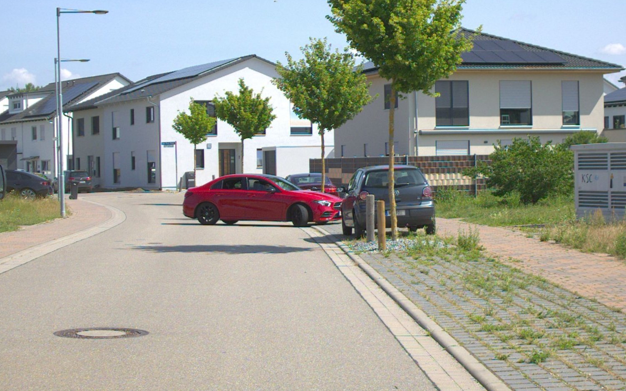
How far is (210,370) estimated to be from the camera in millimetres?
10834

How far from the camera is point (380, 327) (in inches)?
539

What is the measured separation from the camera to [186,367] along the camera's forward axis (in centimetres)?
1101

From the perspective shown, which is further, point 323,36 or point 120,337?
point 323,36

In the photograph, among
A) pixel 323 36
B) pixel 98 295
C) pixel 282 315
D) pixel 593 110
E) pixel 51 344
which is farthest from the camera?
pixel 593 110

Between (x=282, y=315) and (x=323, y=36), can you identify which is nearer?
(x=282, y=315)

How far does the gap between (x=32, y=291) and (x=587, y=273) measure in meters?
7.04

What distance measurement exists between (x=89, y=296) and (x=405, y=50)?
1002cm

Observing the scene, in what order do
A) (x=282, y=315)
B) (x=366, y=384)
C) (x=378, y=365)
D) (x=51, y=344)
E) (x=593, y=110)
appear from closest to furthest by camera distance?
(x=366, y=384), (x=378, y=365), (x=51, y=344), (x=282, y=315), (x=593, y=110)

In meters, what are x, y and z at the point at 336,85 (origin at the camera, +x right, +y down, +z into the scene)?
(0.71, -3.40, 44.20)

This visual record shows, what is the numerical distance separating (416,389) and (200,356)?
229cm

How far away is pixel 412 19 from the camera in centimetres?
2469

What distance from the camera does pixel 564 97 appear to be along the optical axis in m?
66.9

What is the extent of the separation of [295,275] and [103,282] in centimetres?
294

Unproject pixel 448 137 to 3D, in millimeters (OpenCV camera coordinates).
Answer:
(6156, -2646, 65067)

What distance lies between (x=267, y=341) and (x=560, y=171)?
3107cm

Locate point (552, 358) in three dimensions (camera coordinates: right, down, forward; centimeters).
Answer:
(181, 123, 1079)

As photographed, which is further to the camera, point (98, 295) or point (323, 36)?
point (323, 36)

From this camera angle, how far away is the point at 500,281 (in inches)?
695

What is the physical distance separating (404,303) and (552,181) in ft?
90.8

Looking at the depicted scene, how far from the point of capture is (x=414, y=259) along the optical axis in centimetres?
2227

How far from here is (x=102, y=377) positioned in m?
10.4

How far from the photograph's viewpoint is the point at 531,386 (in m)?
9.80
